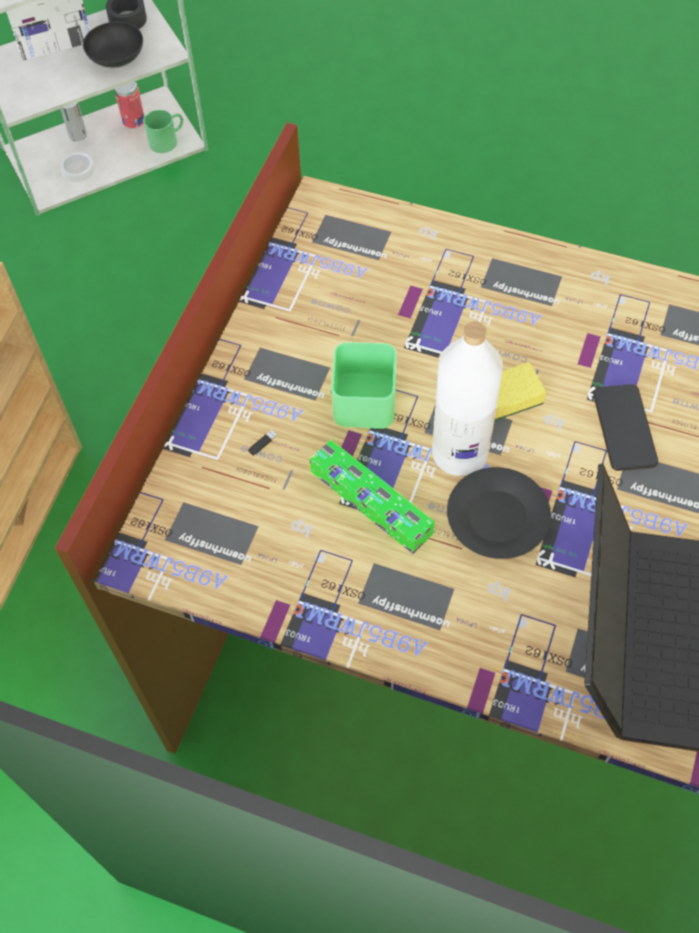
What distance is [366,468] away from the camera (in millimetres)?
1716

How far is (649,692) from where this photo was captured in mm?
1560

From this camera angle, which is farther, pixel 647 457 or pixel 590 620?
pixel 647 457

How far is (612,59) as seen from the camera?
348.2 cm

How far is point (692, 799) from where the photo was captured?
2356mm

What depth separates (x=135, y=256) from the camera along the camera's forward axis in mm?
3126

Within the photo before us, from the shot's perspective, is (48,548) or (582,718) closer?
(582,718)

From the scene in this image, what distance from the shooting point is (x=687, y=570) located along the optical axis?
1651 mm

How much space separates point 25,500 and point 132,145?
49.63 inches

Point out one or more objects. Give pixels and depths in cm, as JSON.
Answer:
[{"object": "box", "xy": [372, 497], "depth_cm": 169.1}, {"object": "sponge", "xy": [519, 391], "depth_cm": 178.7}]

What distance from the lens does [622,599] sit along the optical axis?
1590 mm

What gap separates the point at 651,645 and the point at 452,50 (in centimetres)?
246.3

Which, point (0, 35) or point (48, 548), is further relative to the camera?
point (0, 35)

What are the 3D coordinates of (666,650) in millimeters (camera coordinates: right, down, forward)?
(444, 257, 1590)

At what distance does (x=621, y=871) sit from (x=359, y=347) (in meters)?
1.237

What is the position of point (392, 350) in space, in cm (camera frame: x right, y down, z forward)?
(6.8, -18.2, 177.9)

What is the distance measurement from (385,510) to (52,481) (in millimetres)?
1324

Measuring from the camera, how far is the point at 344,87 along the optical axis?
344.4 cm
